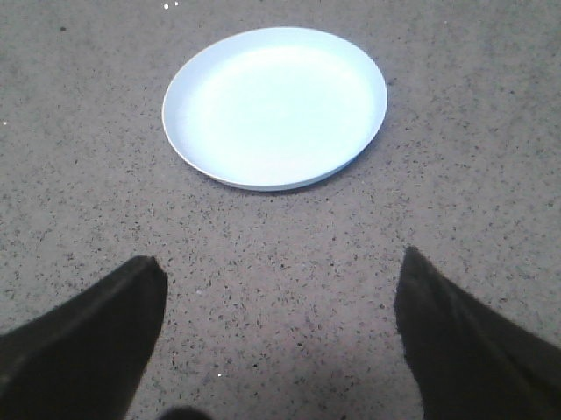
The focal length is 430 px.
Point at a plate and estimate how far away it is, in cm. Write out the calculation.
Location: (273, 108)
Edge pixels: (162, 108), (386, 108)
Size in pixels = 386 - 162 = 224 px
Real size ≈ 18.2 cm
Depth = focal length × real size / size in pixels = 430 × 18.2 / 224 = 34.9 cm
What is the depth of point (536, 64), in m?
0.376
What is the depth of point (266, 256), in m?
0.293
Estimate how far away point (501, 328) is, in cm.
7.9
